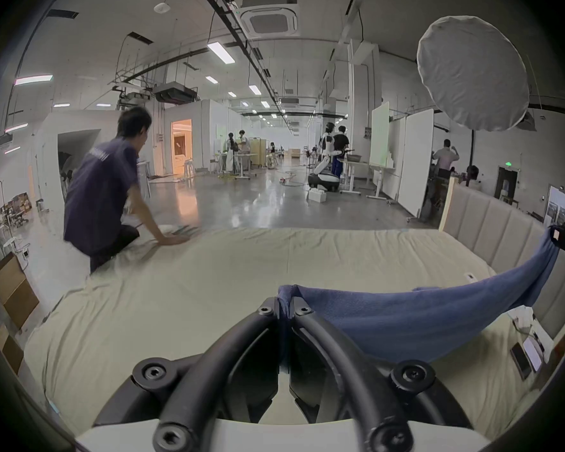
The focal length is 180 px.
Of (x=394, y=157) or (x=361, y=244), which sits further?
(x=394, y=157)

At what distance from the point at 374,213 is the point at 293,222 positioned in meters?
1.43

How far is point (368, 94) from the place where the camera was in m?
4.41

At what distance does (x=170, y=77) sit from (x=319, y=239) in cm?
784.7

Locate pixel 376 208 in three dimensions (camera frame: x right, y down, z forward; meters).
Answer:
(1.686, -0.299, 2.966)

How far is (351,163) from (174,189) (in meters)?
4.50

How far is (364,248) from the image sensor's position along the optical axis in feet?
2.65

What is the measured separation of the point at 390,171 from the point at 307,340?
14.073ft

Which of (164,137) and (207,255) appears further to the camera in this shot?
(164,137)

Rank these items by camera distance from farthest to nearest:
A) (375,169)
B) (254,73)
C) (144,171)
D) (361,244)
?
1. (254,73)
2. (375,169)
3. (144,171)
4. (361,244)

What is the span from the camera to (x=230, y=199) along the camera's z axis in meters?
3.44

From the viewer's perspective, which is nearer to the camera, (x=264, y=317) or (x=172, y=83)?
(x=264, y=317)

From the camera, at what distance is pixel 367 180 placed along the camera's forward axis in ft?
15.15

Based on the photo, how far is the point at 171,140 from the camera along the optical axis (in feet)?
19.36

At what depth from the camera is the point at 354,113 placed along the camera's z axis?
4682 mm

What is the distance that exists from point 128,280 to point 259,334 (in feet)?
2.48

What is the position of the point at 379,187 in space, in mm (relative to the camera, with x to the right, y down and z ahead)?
(2120, -822, 3578)

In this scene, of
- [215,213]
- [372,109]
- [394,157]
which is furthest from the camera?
[372,109]

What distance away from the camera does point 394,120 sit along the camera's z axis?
3005 millimetres

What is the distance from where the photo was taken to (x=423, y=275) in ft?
1.93

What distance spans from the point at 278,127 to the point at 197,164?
11.397 ft

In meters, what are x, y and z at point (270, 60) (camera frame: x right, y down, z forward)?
(-0.475, -6.148, 4.900)

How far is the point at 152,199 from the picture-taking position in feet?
11.59
